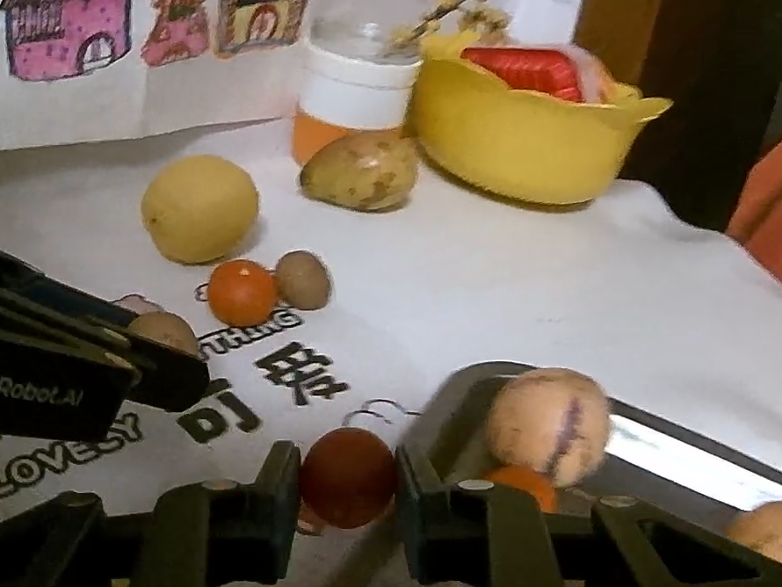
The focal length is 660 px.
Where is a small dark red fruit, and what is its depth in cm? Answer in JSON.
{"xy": [347, 478], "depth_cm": 14.2}
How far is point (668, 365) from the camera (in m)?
0.340
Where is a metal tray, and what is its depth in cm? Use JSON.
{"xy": [732, 460], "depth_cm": 25.0}
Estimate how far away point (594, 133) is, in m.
0.423
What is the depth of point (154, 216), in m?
0.316
